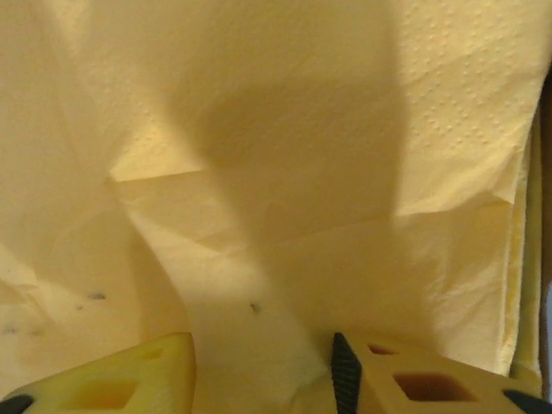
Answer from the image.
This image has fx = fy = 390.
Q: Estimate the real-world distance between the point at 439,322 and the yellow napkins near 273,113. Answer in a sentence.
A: Measured in 3D, the distance from the point at 439,322 to the yellow napkins near 273,113 is 0.051 metres.
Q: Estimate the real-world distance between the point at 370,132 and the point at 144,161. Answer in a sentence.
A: Measured in 3D, the distance from the point at 370,132 to the point at 144,161 is 0.042 metres.
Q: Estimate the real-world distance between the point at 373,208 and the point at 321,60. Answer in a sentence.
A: Measured in 3D, the distance from the point at 373,208 to the point at 321,60 is 0.028 metres.
